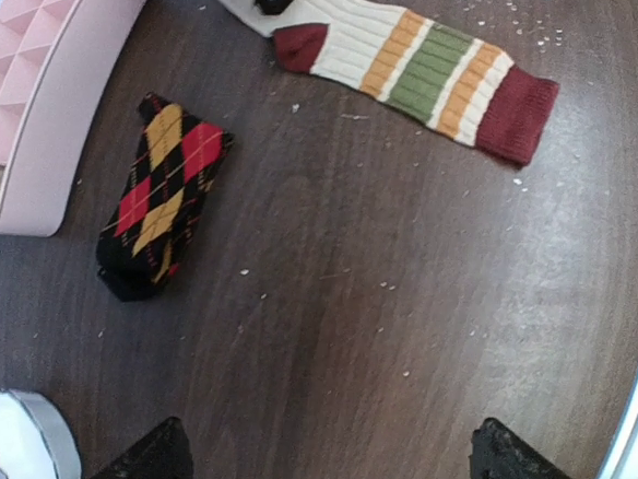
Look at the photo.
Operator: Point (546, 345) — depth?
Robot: Roughly 198 millimetres from the viewpoint.
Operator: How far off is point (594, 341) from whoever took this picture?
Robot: 189 millimetres, roughly.
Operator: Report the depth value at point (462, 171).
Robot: Its depth is about 223 millimetres.
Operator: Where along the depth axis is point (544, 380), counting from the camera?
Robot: That's 195 millimetres.
